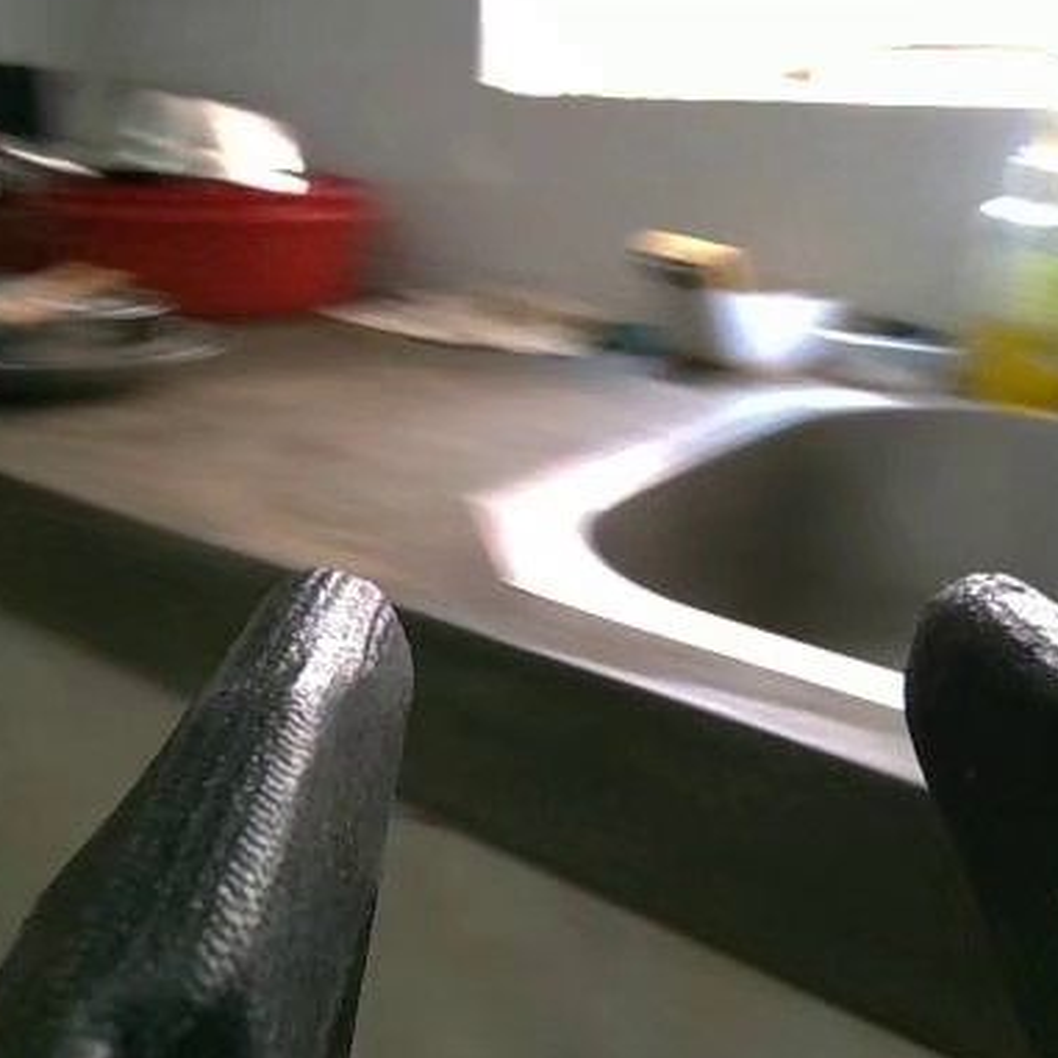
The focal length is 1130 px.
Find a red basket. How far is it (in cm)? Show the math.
Pixel: (234, 254)
Edge pixels: (58, 253), (363, 246)
Size in pixels = sqrt((363 - 58)^2 + (253 - 246)^2) = 305 px
Real size ≈ 24.6 cm
Distance = focal length * real size / size in pixels = 1130 * 24.6 / 305 = 91.1 cm
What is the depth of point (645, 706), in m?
0.326
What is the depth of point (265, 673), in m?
0.079
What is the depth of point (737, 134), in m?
0.874
